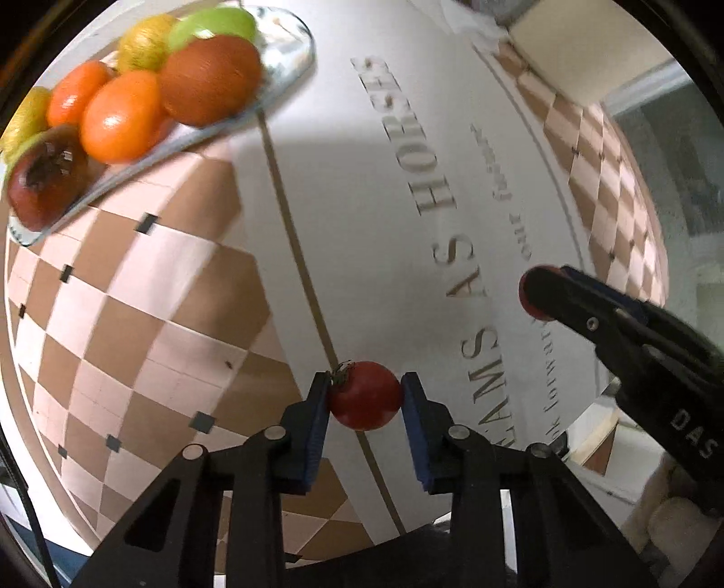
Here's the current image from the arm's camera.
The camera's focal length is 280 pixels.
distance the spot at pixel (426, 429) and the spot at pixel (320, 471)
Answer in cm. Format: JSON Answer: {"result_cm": 9.8}
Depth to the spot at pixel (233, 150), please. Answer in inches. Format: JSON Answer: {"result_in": 5.3}
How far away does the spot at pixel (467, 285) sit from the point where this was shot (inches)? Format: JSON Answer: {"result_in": 6.4}
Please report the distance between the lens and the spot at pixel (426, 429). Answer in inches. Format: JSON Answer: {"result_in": 3.1}
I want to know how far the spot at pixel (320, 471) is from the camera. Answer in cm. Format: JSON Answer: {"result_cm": 14.3}
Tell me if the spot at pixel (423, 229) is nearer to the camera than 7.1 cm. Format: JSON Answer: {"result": false}
